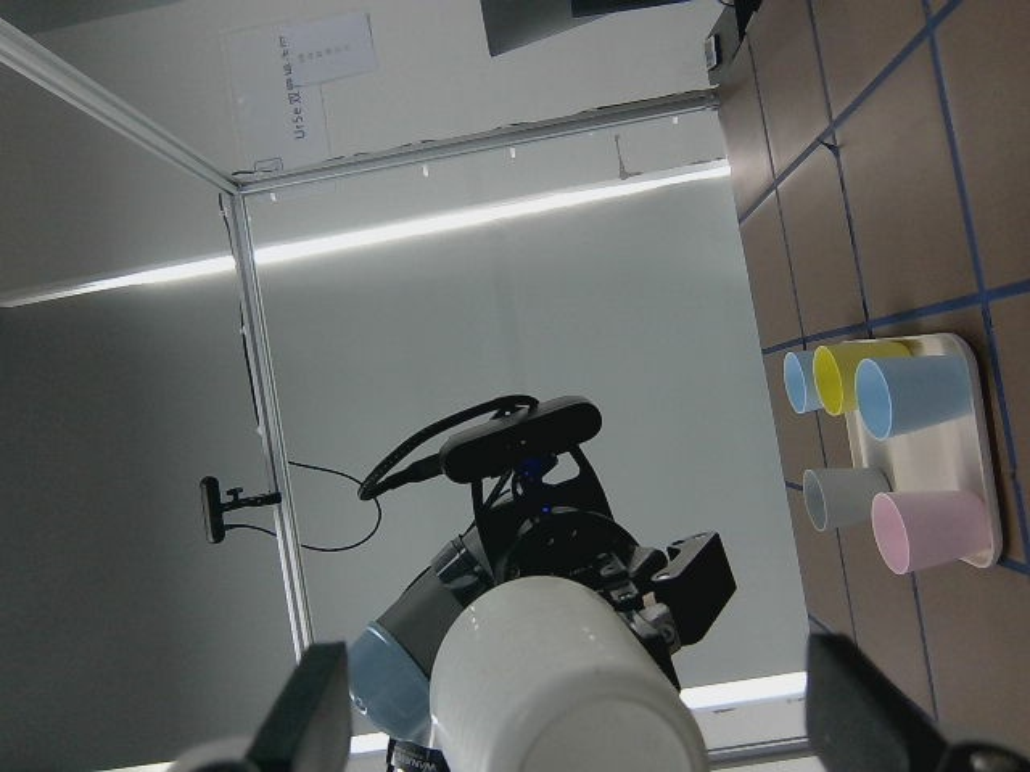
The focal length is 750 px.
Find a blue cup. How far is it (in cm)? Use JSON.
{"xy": [906, 394], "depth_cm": 65.7}
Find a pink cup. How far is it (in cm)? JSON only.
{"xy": [924, 529], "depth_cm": 67.0}
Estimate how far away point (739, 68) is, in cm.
119.3
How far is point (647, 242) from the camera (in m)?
2.57
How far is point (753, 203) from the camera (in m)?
1.25
